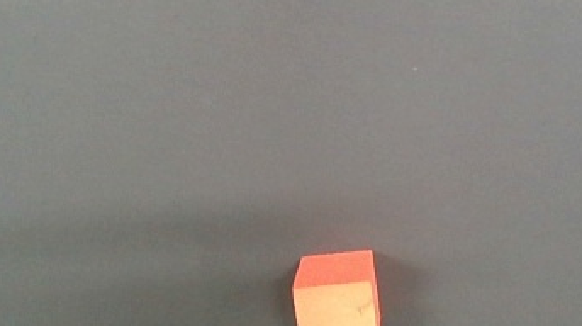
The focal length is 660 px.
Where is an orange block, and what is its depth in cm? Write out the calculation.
Position in the image: (335, 291)
Endpoints: (295, 310), (376, 302)
Span in the image = √((376 − 295)² + (310 − 302)²) = 81 px
Real span ≈ 6.2 cm
Distance from the camera = focal length × real span / span in the image = 660 × 6.2 / 81 = 50.5 cm
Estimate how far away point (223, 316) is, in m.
0.57
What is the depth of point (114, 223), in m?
0.55
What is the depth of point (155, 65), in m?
0.53
